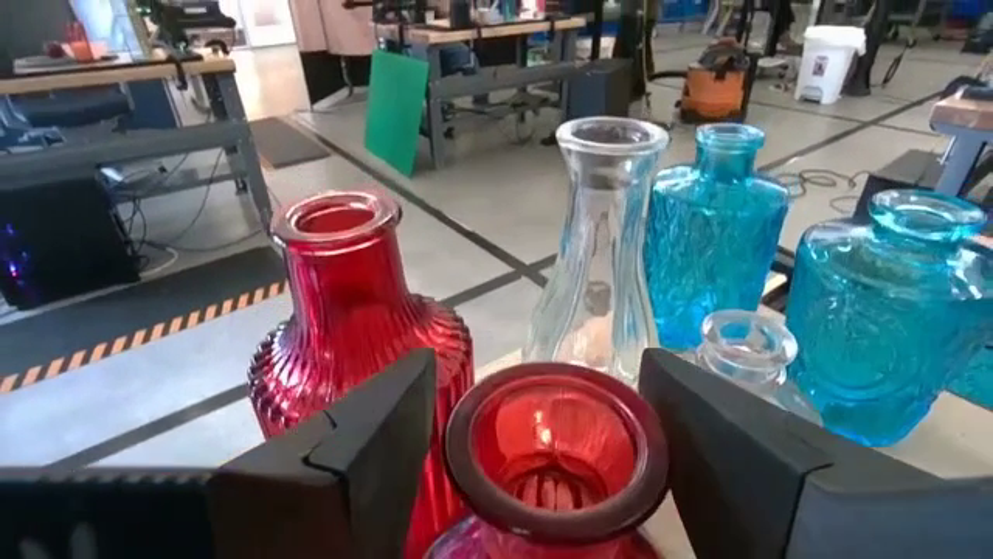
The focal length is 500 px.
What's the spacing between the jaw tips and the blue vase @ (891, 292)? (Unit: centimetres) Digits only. 14.3
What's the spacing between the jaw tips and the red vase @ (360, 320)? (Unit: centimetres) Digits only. 4.5
